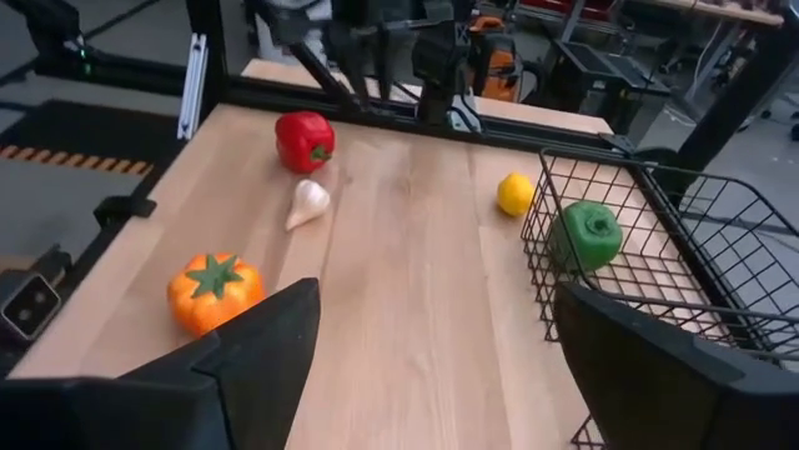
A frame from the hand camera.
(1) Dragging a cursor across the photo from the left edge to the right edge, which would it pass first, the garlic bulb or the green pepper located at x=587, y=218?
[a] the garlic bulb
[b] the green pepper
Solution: a
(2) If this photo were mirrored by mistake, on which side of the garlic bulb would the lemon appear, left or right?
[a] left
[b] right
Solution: a
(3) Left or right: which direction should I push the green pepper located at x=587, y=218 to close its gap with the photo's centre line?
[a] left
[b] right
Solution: a
